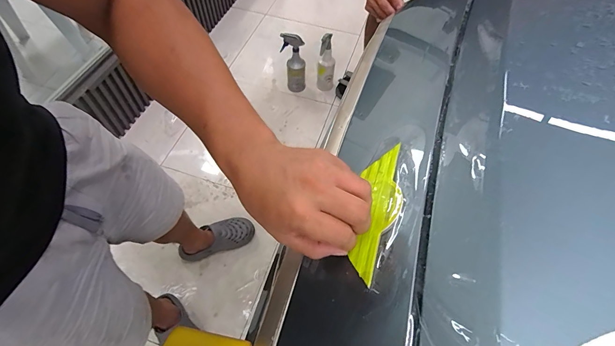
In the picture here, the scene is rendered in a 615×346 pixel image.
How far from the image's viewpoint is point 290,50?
1582mm

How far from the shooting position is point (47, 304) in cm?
45.5

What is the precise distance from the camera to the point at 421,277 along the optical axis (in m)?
0.26

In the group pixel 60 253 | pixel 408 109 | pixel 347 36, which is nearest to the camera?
pixel 60 253

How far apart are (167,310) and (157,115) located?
0.90 meters

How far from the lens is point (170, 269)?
3.825 feet

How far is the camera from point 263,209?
26.2 centimetres

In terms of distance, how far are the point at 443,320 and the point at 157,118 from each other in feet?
5.03

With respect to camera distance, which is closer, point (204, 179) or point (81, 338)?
point (81, 338)

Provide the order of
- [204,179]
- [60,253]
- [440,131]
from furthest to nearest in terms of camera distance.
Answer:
1. [204,179]
2. [60,253]
3. [440,131]

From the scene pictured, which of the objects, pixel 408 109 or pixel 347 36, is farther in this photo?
pixel 347 36

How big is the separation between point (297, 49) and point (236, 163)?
1360mm

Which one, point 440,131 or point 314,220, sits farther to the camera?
point 440,131

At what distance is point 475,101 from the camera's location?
340 mm

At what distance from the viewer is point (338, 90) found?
1659mm

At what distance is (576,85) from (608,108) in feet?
0.12

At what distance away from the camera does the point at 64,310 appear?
48.0 cm

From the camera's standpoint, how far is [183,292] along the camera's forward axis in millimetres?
1129

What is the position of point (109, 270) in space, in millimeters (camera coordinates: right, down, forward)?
(-369, 183, 607)

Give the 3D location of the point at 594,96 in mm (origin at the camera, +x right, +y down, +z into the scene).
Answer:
(266, -72, 303)

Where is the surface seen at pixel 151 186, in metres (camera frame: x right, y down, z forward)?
(-0.326, 0.028, 0.683)

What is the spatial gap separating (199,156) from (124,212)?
2.829 ft

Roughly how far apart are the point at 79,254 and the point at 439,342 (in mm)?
513
